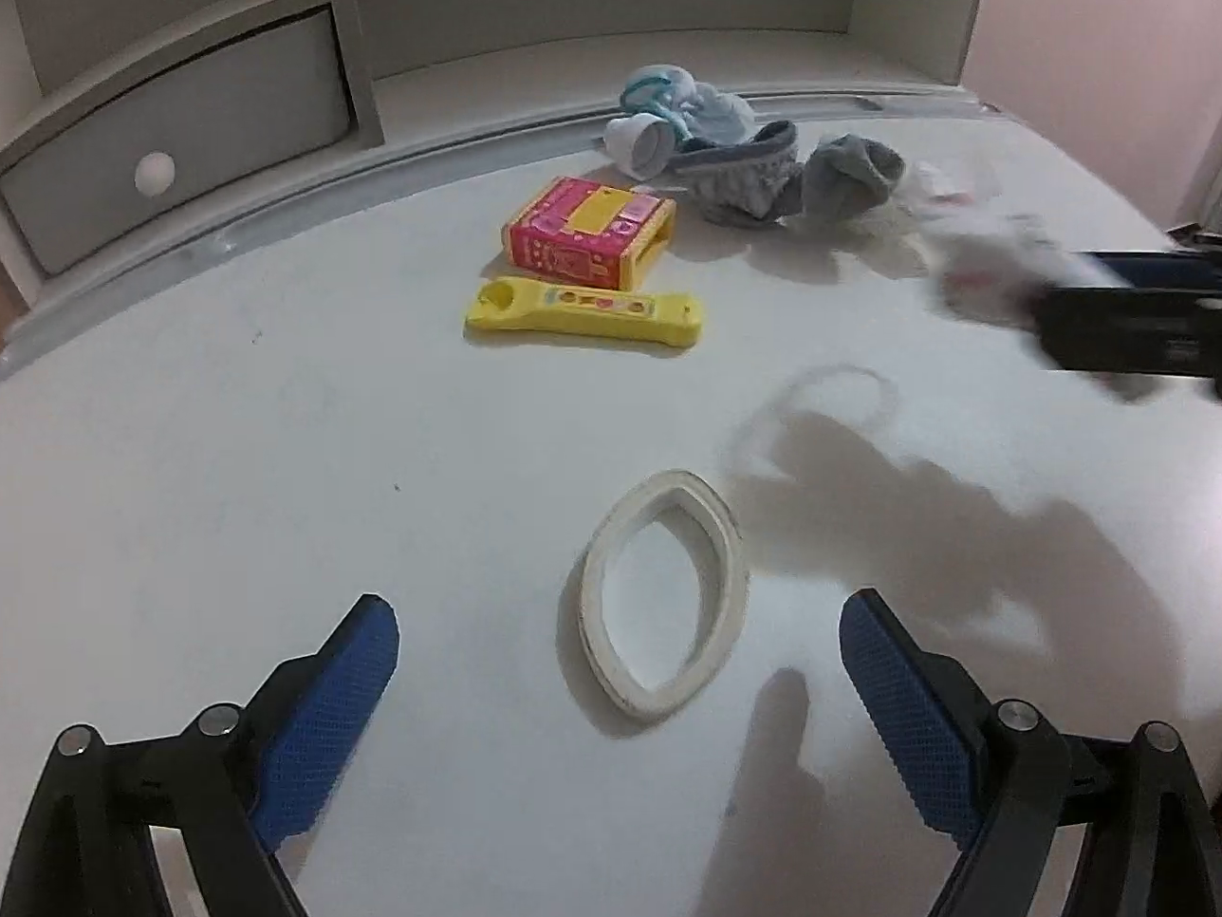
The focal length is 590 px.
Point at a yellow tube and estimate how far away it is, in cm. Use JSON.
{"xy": [583, 312], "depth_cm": 18.1}
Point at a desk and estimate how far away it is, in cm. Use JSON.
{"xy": [231, 488], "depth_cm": 15.3}
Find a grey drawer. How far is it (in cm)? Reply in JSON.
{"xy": [165, 146], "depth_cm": 22.1}
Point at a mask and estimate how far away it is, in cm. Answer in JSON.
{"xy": [981, 270], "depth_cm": 10.8}
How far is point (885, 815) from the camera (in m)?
0.105
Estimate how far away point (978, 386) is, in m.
0.181
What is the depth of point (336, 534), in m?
0.146
